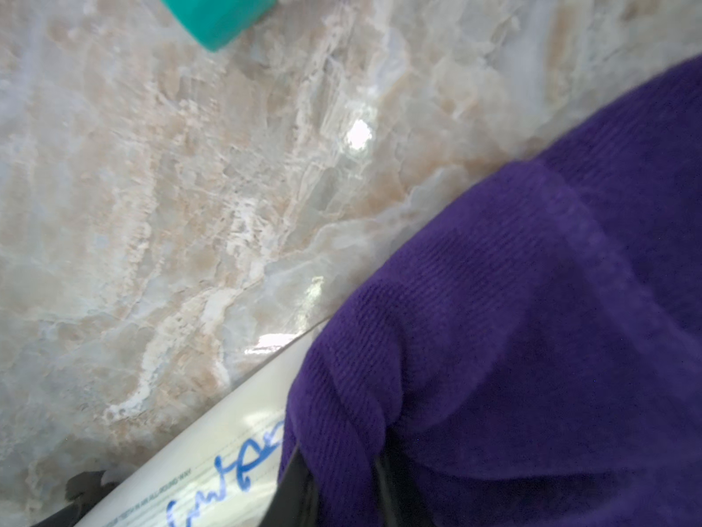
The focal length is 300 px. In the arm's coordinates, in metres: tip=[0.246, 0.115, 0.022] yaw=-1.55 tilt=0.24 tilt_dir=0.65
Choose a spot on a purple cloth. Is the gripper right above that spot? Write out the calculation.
Purple cloth: at (654, 213)
Where the gripper would land: (363, 399)
Gap right in the image ~ 0.073 m
Gap up in the image ~ 0.067 m
Image right, in the arm's axes = (cos(yaw), sin(yaw)) = (cos(-1.55), sin(-1.55)) = (0.021, -1.000)
Image up, in the arm's axes = (-sin(yaw), cos(yaw)) = (1.000, 0.021)
Move = gap right * image right + gap up * image up = 0.073 * (0.021, -1.000) + 0.067 * (1.000, 0.021) = (0.069, -0.072) m
Goal = tip + move = (0.246, 0.115) + (0.069, -0.072) = (0.315, 0.043) m
Distance to move = sqrt(0.069**2 + (-0.072)**2) = 0.100 m
Lined up (within 0.02 m)? 0.100 >= 0.02, so no
